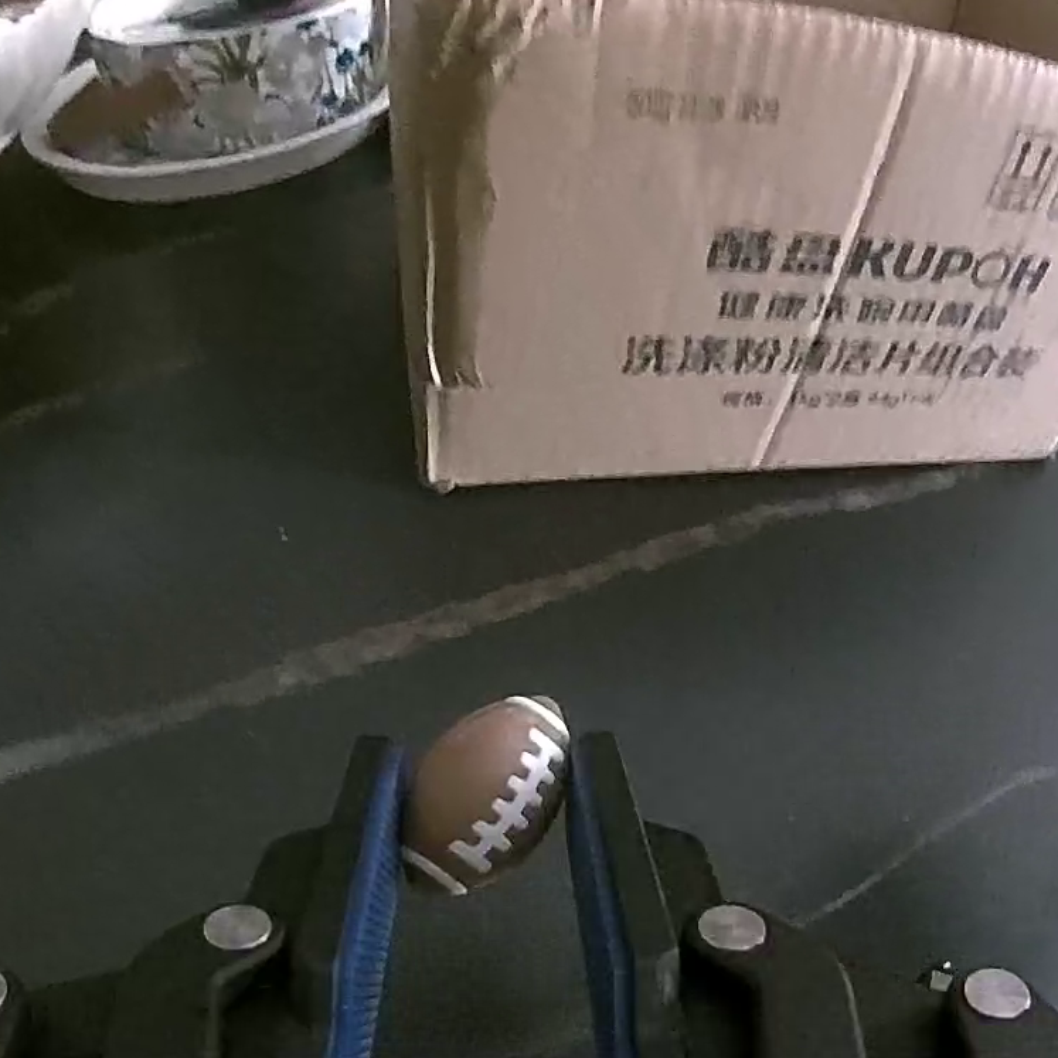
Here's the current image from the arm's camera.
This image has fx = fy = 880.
Prompt: camera to the small brown toy football seen at [492, 810] distance pls
I need it in cm.
Response: Approximately 10.6 centimeters.

Prompt: how long is the thing, the small brown toy football seen at [492, 810]
I need it in cm.
Response: Approximately 2.9 centimeters.

Prompt: the small brown toy football seen at [492, 810], width
I need it in cm.
Response: Approximately 1.8 centimeters.

Prompt: If I'm looking through this camera, how far away is the patterned bowl seen at [227, 78] in cm?
Response: Approximately 33.1 centimeters.

